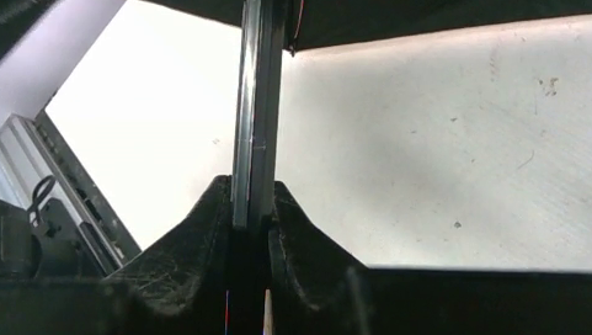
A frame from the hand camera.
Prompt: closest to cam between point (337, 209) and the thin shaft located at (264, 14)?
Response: That's the thin shaft located at (264, 14).

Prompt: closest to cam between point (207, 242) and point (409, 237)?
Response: That's point (207, 242).

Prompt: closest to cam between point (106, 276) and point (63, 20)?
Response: That's point (106, 276).

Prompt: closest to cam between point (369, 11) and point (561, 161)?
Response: That's point (561, 161).

